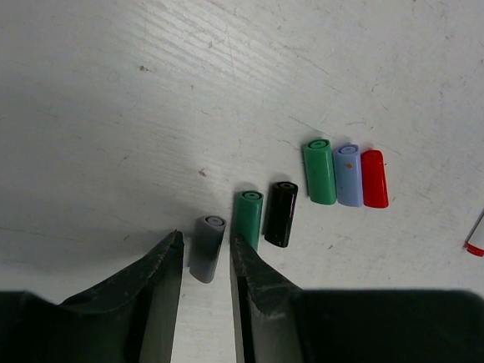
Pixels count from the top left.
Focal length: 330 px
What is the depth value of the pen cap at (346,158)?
Approx. 15.3 centimeters

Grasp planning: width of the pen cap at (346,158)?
Approx. 1.1 centimeters

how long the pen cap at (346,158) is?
Approx. 3.1 centimeters

